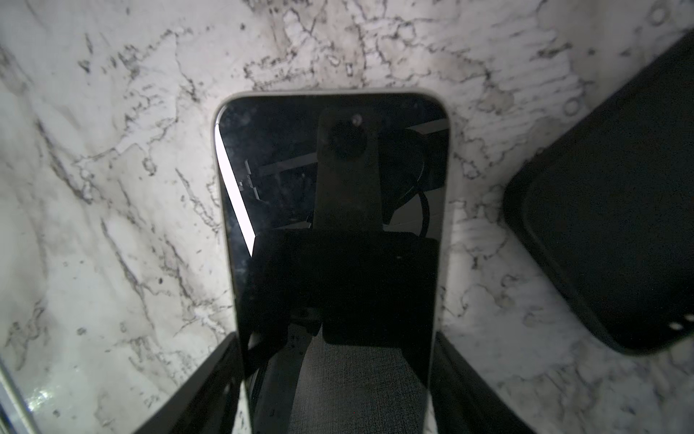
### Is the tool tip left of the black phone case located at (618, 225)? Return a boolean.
true

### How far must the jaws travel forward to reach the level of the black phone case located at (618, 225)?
about 0.8 cm

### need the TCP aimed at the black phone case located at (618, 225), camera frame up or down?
up

